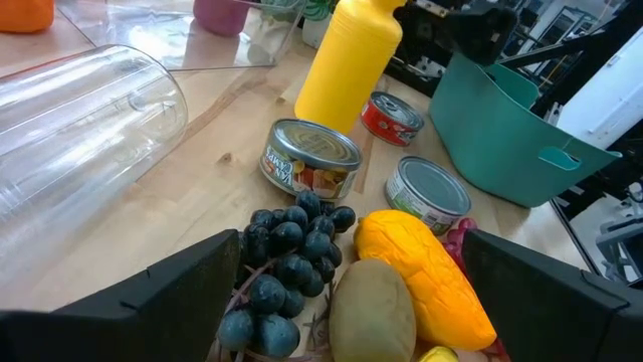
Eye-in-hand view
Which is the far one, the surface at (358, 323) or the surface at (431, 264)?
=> surface at (431, 264)
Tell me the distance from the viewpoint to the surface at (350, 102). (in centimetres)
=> 34.4
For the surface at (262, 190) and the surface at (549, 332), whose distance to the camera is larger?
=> surface at (262, 190)
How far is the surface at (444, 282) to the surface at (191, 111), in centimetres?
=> 26.2
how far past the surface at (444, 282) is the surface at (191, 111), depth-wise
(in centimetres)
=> 10.0
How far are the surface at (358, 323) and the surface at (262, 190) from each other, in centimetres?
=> 13.6
